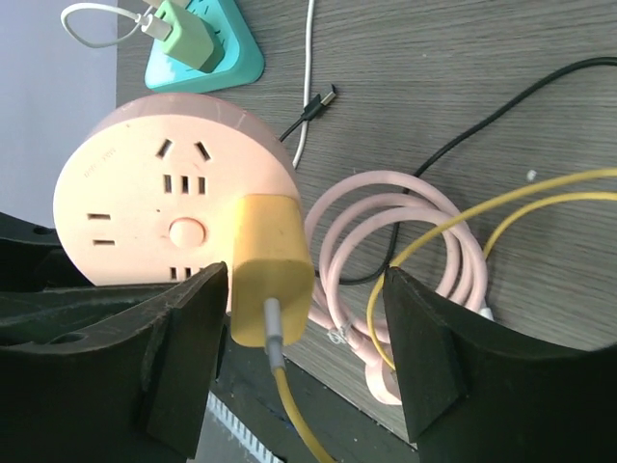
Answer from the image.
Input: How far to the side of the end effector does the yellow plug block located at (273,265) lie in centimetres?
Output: Left: 0.9cm.
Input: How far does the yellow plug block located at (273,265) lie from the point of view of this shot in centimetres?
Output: Roughly 12.1cm.
